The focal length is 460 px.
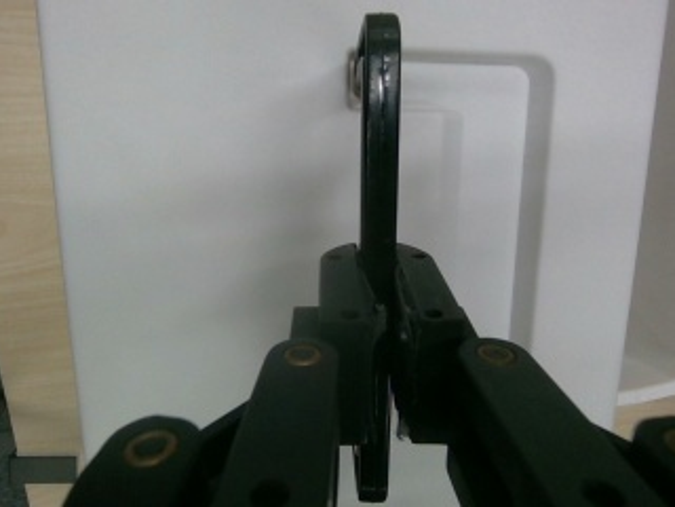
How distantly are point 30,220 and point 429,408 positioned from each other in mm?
309

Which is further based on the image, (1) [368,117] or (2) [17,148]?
(2) [17,148]

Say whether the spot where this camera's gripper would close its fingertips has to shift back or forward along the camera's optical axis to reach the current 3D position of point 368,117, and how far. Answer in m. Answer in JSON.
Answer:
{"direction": "back", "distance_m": 0.025}

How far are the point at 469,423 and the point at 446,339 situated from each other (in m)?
0.014

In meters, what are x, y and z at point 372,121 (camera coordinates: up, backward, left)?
(0.026, -0.089, -0.007)

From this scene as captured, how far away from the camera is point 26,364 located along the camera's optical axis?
0.312 m

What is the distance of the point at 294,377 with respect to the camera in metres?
0.068

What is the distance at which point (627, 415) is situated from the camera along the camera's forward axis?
15.74 inches

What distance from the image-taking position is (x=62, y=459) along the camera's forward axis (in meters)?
0.332

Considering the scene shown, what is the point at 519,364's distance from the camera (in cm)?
7.3

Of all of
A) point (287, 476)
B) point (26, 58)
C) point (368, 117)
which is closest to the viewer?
point (287, 476)

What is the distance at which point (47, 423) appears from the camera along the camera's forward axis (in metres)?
0.324

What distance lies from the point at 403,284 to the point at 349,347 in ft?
0.067

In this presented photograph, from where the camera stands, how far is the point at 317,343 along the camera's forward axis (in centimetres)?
7.6

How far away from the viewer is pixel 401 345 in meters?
0.087

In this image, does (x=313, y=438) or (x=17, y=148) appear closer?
(x=313, y=438)

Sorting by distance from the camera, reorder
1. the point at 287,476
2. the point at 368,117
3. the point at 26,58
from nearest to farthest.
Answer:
the point at 287,476 < the point at 368,117 < the point at 26,58

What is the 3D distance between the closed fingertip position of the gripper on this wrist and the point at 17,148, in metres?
0.281

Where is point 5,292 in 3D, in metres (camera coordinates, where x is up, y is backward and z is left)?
(-0.026, -0.300, 0.223)

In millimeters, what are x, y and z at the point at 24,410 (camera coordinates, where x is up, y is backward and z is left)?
(-112, -319, 223)

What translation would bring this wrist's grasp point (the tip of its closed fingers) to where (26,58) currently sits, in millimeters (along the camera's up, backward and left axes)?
(127, -161, 198)

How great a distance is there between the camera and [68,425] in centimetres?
32.7

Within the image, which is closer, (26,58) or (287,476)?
(287,476)

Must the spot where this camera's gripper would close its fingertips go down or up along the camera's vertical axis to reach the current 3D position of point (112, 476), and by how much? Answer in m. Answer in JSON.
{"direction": "down", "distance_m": 0.018}

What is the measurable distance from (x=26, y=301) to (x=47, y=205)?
0.220ft

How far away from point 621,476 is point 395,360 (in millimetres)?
44

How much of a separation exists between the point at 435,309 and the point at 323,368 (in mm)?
24
